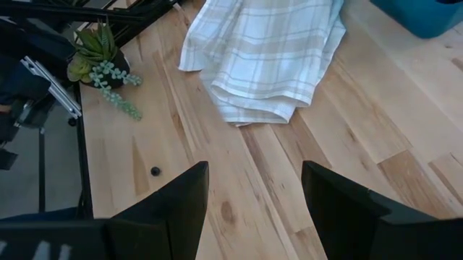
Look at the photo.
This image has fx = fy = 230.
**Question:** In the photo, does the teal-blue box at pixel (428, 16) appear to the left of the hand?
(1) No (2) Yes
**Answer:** 1

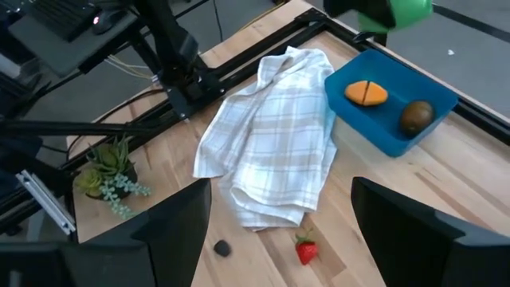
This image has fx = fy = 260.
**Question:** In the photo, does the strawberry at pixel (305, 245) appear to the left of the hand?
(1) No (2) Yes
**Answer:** 1

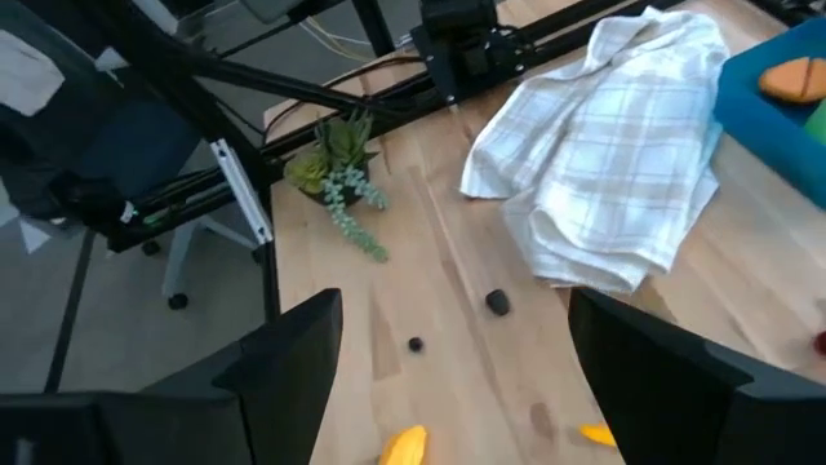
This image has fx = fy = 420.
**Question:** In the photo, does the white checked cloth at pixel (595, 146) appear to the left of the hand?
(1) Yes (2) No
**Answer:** 2

